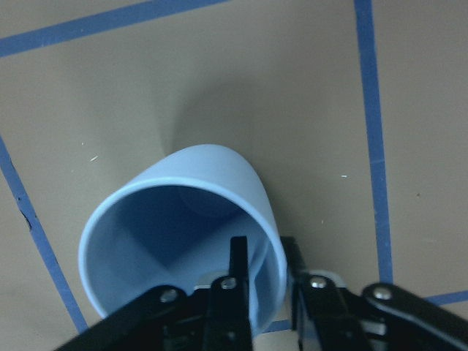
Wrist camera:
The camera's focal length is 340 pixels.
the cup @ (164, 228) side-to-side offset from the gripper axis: 5.5 cm to the left.
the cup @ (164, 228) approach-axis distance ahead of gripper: 3.7 cm.
